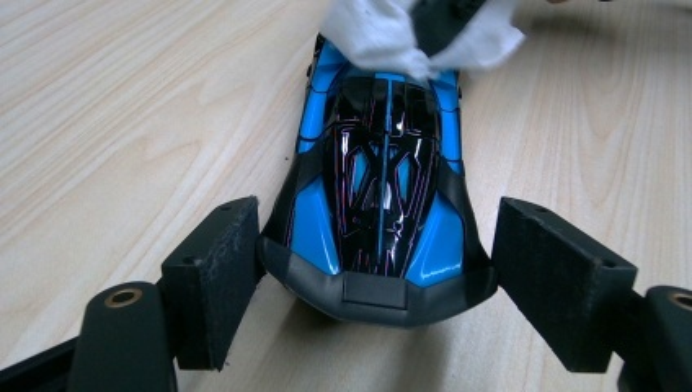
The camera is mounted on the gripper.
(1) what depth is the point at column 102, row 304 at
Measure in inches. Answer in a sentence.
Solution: From where the picture was taken, the point at column 102, row 304 is about 2.4 inches away.
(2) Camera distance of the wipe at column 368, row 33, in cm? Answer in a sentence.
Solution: In camera coordinates, the wipe at column 368, row 33 has a depth of 12.7 centimeters.
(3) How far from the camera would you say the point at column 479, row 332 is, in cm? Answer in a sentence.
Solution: The point at column 479, row 332 sits 12.3 centimeters from the camera.
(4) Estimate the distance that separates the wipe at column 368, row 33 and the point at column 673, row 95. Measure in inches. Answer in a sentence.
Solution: Taking depth into account, the wipe at column 368, row 33 and the point at column 673, row 95 are 7.4 inches apart.
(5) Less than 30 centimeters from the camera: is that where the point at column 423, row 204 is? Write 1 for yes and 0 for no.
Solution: 1
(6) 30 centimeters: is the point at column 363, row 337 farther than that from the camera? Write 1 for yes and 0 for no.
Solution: 0
